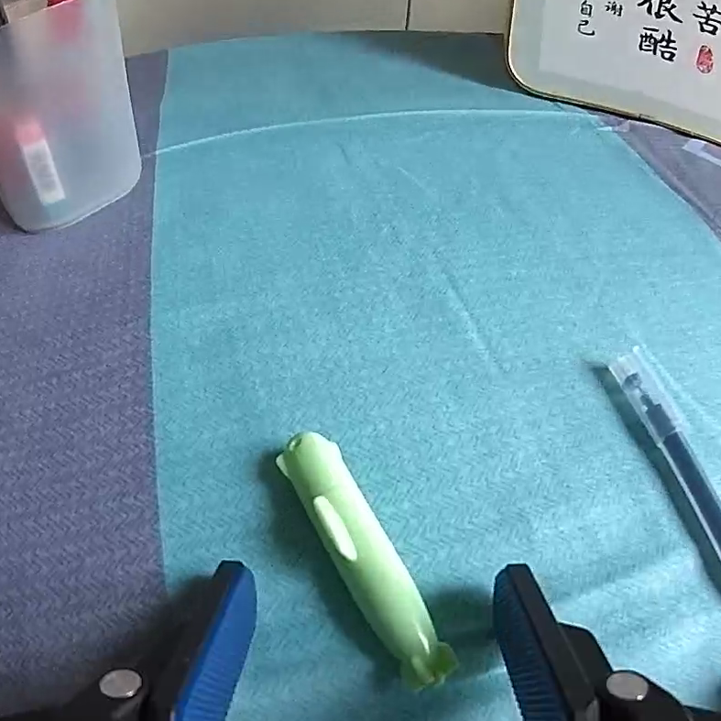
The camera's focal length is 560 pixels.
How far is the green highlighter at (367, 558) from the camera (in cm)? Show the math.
Actual size ≈ 1.3 cm
Endpoints: (340, 574), (391, 545)
Apparent size = sqrt((391 - 340)^2 + (574 - 545)^2) = 59 px
Depth = focal length * actual size / apparent size = 560 * 1.3 / 59 = 12.3 cm
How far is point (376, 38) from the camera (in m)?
0.343
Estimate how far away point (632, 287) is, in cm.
19.6
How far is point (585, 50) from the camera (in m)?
0.275
